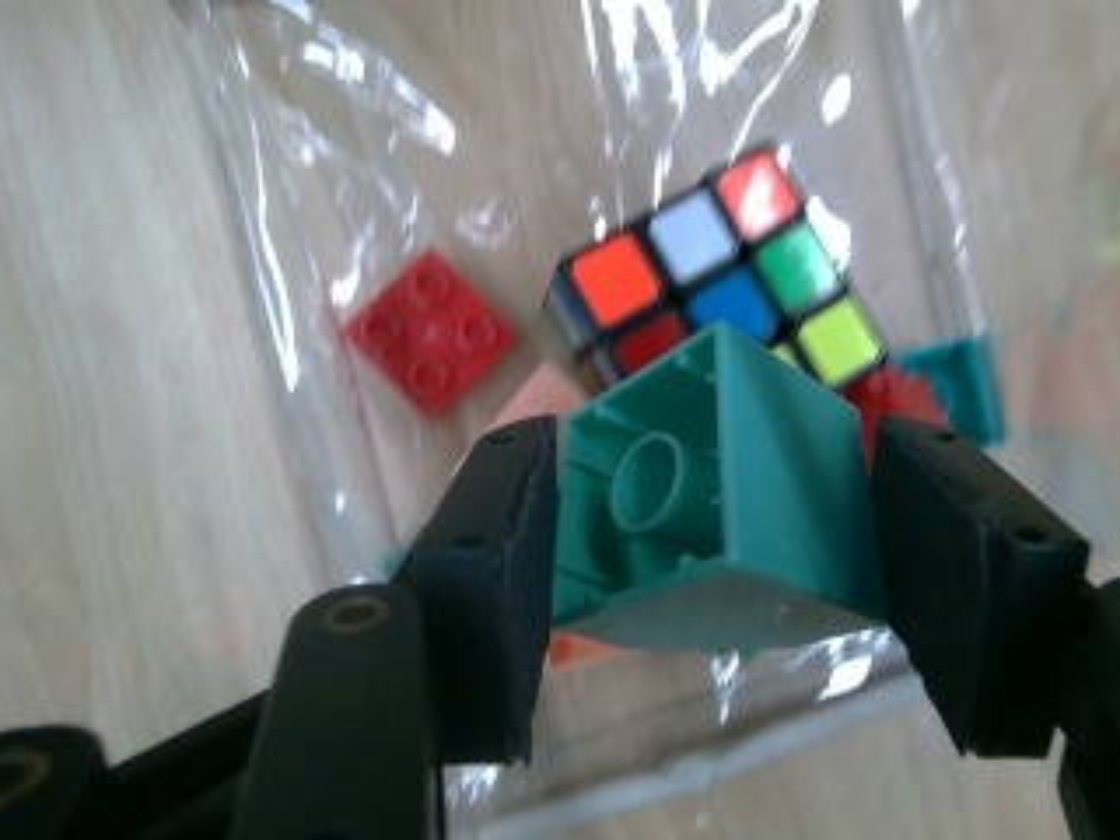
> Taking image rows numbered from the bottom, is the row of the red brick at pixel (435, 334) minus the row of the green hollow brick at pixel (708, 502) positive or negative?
Positive.
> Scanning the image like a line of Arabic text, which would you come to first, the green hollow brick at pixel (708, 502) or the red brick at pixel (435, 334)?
The green hollow brick.
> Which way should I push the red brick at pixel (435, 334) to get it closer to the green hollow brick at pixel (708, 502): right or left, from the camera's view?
Right.
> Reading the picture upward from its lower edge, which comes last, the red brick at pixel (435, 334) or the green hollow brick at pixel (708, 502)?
The red brick.
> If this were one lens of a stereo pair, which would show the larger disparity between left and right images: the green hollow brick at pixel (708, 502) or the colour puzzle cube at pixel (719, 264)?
The green hollow brick.
